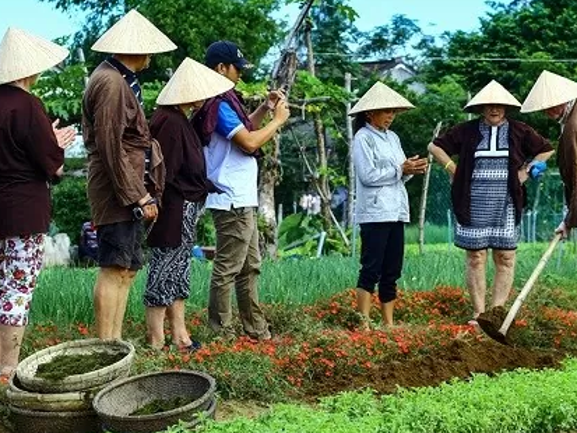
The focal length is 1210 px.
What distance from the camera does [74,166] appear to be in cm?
2258

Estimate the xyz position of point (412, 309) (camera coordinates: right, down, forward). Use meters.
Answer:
(0.99, 0.74, 9.64)

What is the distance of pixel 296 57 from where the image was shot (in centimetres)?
1170

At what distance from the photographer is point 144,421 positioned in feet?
16.4

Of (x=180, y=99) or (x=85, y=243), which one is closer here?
(x=180, y=99)

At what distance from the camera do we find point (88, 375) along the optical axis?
541 centimetres

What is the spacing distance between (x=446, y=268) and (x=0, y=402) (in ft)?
21.9

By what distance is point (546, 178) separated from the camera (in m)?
26.8

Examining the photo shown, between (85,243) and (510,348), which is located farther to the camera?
(85,243)

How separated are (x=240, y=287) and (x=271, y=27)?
21.8 metres

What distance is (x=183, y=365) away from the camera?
20.3 ft

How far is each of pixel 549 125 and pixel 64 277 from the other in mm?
21764

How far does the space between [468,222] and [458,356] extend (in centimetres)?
189

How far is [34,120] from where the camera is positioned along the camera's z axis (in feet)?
20.1

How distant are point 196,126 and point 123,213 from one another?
1.26 meters

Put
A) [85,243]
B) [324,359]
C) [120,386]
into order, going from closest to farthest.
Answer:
1. [120,386]
2. [324,359]
3. [85,243]

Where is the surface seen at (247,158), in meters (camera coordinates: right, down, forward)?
(-0.26, -0.37, 7.65)

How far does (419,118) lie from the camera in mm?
28351

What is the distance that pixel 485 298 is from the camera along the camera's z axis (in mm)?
9771

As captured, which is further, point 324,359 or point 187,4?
point 187,4

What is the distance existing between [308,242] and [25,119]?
9.67 m

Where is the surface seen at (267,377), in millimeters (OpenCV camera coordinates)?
(-107, 831, 6245)

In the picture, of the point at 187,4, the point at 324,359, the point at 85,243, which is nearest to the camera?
the point at 324,359
